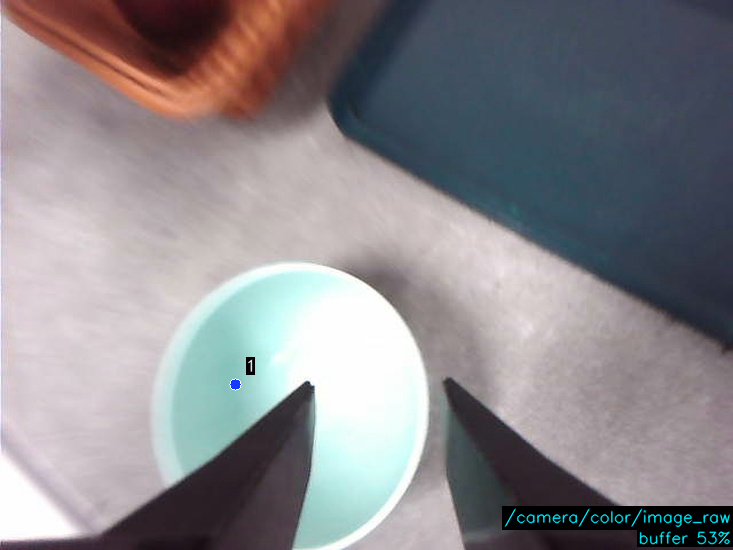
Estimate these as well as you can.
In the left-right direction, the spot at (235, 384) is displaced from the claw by 7 centimetres left.
